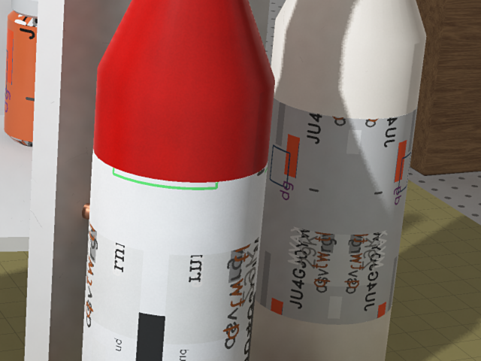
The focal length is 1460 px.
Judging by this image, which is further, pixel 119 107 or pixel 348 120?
pixel 348 120

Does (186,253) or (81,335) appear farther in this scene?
(81,335)

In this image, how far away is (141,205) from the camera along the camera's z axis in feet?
1.988

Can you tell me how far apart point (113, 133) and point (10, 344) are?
218mm

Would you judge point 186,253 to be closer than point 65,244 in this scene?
Yes

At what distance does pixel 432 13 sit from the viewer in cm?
321.9

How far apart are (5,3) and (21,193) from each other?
0.645ft

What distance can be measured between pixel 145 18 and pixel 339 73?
0.137 meters

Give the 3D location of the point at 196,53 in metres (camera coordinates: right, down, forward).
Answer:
(-0.018, -0.051, 0.589)

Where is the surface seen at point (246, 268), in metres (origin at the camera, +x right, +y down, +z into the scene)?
(0.002, 0.038, 0.631)

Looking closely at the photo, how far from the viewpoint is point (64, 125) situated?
69.0cm

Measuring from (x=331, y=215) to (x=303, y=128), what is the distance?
0.046 meters

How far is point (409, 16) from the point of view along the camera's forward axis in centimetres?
71.0

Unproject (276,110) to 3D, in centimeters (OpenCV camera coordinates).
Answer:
(1.8, -3.5, 72.8)

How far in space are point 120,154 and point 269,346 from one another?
194 millimetres

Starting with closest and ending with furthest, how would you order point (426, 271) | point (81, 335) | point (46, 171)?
point (46, 171) → point (81, 335) → point (426, 271)

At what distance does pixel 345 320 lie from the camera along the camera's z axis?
0.745 m

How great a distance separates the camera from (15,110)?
1.058 metres

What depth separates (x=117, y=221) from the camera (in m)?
0.614

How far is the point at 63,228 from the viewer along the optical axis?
2.332 feet

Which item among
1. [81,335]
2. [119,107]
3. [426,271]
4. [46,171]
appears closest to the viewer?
[119,107]

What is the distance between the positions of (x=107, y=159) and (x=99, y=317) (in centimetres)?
7.2

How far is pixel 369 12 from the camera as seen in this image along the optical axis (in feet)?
2.290
